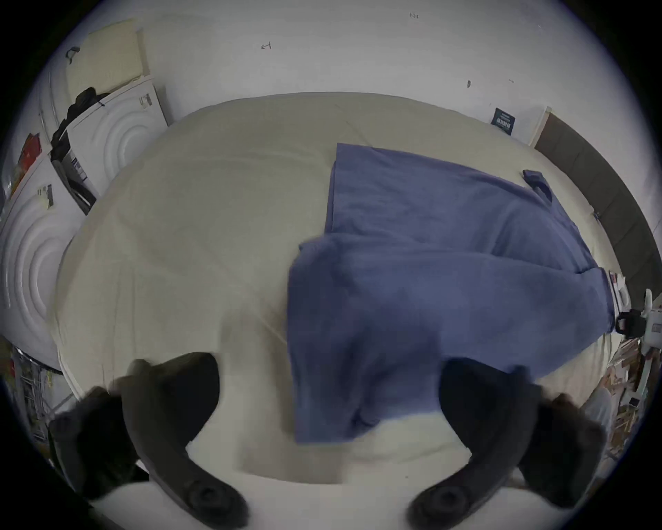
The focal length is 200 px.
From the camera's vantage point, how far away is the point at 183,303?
154mm

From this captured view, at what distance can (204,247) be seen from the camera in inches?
7.29

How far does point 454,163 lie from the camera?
0.28 meters

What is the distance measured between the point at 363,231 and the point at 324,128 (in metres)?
0.28

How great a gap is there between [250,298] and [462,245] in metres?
0.24

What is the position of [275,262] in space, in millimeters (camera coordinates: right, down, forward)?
(-52, -3, 176)

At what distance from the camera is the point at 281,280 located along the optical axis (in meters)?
0.17

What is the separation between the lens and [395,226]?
21.0cm

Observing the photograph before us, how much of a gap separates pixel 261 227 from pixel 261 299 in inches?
3.14

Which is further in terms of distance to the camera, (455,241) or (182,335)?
(455,241)

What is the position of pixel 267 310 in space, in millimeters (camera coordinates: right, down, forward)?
(-54, 38, 155)

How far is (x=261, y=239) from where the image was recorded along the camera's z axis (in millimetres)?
190

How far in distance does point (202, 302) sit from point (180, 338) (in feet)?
0.14

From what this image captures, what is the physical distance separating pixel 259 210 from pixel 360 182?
13.1 cm

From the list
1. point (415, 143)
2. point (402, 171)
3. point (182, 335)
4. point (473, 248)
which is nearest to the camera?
point (182, 335)

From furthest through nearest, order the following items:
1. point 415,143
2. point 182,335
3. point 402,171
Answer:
point 415,143 > point 402,171 > point 182,335

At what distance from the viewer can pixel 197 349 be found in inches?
5.27

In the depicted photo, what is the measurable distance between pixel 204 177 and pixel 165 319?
0.23 m

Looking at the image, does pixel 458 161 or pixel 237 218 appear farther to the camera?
pixel 458 161

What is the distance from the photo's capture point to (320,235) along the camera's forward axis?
0.19 m

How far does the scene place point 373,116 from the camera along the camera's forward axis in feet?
1.32

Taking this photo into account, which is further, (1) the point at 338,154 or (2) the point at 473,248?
(1) the point at 338,154

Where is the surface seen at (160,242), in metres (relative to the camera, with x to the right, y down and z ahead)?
(-0.223, -0.031, 0.191)
